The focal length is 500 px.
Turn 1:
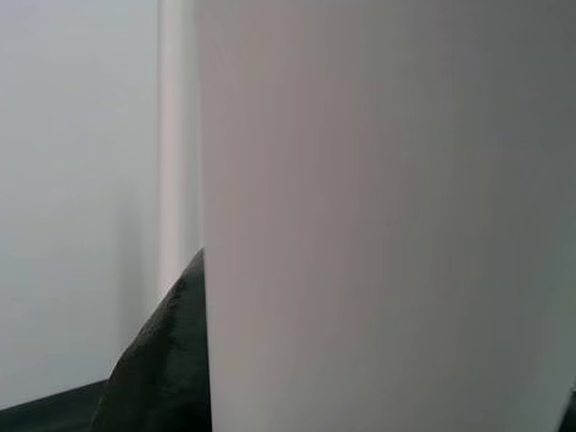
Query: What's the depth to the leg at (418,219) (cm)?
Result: 5.4 centimeters
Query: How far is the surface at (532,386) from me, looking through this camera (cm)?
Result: 6.4 centimeters
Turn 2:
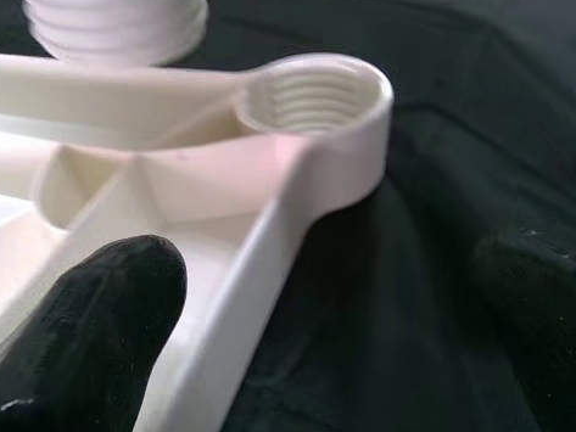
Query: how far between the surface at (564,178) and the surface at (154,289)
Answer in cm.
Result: 19.8 centimeters
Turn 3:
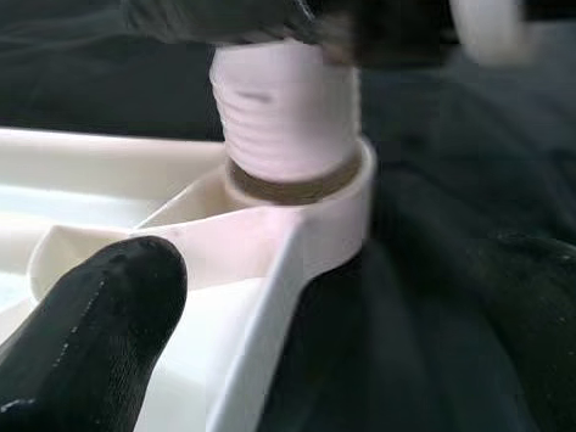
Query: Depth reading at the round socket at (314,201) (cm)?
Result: 18.9 centimeters
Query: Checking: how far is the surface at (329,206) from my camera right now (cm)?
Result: 18.8 centimeters
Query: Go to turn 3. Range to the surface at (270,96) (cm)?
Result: 16.2 centimeters
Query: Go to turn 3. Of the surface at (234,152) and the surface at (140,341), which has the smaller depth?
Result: The surface at (140,341)
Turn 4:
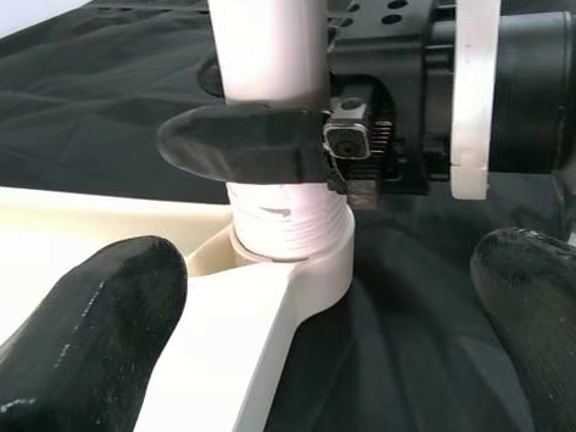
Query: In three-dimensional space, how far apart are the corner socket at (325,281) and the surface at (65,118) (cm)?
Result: 31.3 centimeters
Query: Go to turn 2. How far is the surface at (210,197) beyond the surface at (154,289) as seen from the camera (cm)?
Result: 10.5 centimeters
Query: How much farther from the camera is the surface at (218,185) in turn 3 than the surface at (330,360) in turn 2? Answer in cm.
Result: 6.0 centimeters
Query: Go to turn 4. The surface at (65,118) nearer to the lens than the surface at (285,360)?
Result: No
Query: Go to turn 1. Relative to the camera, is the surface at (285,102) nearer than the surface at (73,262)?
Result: Yes
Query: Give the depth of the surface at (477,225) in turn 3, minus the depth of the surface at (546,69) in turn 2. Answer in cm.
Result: -5.4 centimeters
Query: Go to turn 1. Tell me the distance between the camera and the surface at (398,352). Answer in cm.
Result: 6.0 centimeters
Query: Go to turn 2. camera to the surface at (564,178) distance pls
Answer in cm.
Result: 21.8 centimeters
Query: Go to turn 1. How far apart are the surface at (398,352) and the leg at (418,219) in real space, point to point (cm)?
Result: 1.7 centimeters
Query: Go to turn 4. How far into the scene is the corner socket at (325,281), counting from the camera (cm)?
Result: 23.0 centimeters
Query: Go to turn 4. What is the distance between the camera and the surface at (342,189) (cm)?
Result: 15.8 centimeters
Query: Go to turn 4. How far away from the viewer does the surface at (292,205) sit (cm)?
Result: 19.8 centimeters
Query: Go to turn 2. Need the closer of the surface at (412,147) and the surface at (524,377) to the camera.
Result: The surface at (524,377)
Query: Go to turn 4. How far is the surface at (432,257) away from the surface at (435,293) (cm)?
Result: 2.6 centimeters
